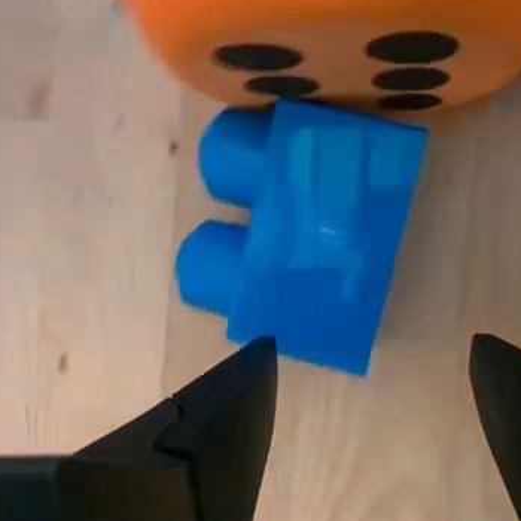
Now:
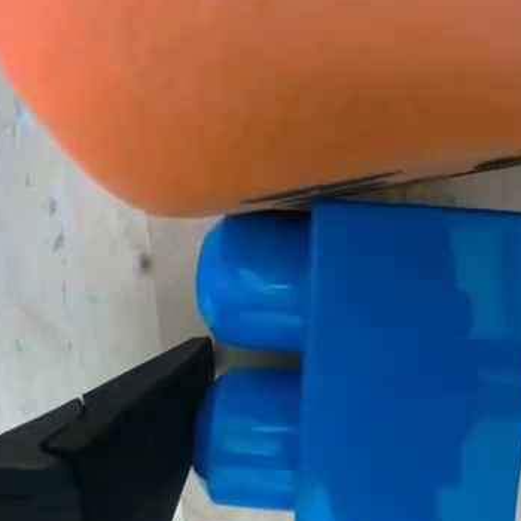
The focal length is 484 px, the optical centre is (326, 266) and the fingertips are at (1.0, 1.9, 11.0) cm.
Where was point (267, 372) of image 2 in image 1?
[235, 223]
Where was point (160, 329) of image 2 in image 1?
[174, 194]
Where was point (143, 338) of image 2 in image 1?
[162, 199]
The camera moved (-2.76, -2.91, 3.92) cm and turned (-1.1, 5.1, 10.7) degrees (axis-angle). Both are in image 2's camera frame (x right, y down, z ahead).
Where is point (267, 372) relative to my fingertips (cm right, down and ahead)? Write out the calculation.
In image 1: (235, 223)
Lens distortion: small
Corrected for the turn = (235, 223) rotated by (1.1, -5.1, -10.7) degrees = (182, 235)
Shift in y = 235 - 372 = -137 px
Pixels from centre = 235 - 266 = -31 px
Depth = (focal length · move down - pixels from centre · move ahead) / shift = (484 · (-2.91) - (-31) · 3.92) / (-137) = (-1408.44 - (-121.52)) / (-137) = -1286.92 / (-137) = 9.4 cm
Right of the camera = (x - centre x) · depth / focal length = (267 - 326) · 9.4 / 484 = -1.1 cm
Down from the camera = (y - centre y) · depth / focal length = (372 - 266) · 9.4 / 484 = 2.1 cm
Offset = (right, down, depth) - fingertips = (-1.1, 2.1, 9.4) - (1.0, 1.9, 11.0) = (-2.1, 0.2, -1.6) cm
Would the fingertips close on that exact spot? maybe
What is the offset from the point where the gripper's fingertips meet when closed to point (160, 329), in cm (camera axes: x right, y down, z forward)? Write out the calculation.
In image 1: (174, 194)
Lens distortion: small
Corrected for the turn = (174, 194) rotated by (1.1, -5.1, -10.7) degrees = (113, 217)
Shift in y = 217 - 329 = -112 px
Pixels from centre = 217 - 266 = -49 px
Depth = (focal length · move down - pixels from centre · move ahead) / shift = (484 · (-2.91) - (-49) · 3.92) / (-112) = (-1408.44 - (-192.08)) / (-112) = -1216.36 / (-112) = 10.9 cm
Right of the camera = (x - centre x) · depth / focal length = (160 - 326) · 10.9 / 484 = -3.7 cm
Down from the camera = (y - centre y) · depth / focal length = (329 - 266) · 10.9 / 484 = 1.4 cm
Offset = (right, down, depth) - fingertips = (-3.7, 1.4, 10.9) - (1.0, 1.9, 11.0) = (-4.7, -0.5, -0.1) cm
Would the fingertips close on that exact spot? maybe
